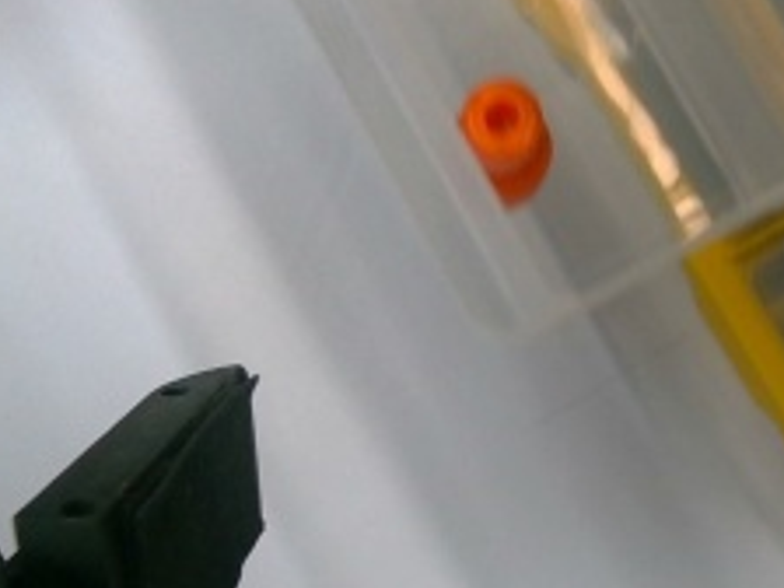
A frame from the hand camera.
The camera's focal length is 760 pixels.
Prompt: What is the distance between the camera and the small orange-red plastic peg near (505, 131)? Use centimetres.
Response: 27.7 cm

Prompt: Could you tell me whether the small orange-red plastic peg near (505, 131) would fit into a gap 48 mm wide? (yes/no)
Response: yes

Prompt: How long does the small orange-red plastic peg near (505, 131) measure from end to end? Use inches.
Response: 1.8 in

